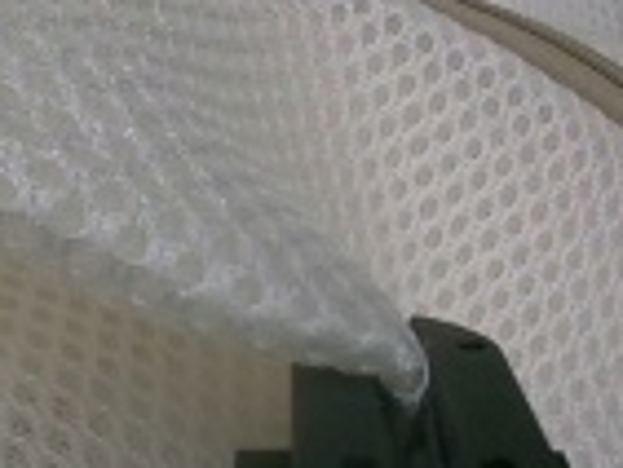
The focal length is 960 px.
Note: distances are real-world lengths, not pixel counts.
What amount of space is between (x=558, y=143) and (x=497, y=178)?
15 mm

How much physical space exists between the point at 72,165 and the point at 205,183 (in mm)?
13

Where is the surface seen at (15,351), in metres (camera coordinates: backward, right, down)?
(-0.109, -0.034, 0.014)

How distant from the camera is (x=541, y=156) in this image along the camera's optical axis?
0.16 metres

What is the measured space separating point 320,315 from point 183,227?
16 mm

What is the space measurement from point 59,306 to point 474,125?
71mm

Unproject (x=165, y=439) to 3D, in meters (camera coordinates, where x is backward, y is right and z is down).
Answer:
(-0.112, -0.017, 0.025)

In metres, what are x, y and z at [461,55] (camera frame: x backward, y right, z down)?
(-0.151, 0.023, -0.027)

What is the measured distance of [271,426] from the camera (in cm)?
11.7

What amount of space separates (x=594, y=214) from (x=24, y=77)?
0.336ft

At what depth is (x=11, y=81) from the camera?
9.9 centimetres

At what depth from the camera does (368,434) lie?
0.276 ft

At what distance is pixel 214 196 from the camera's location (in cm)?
9.9

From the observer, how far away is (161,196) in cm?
9.7

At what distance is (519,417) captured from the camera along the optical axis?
0.08 meters

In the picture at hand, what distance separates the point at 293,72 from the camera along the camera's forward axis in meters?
0.14

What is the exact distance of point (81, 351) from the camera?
11.3 cm

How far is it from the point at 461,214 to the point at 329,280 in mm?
58
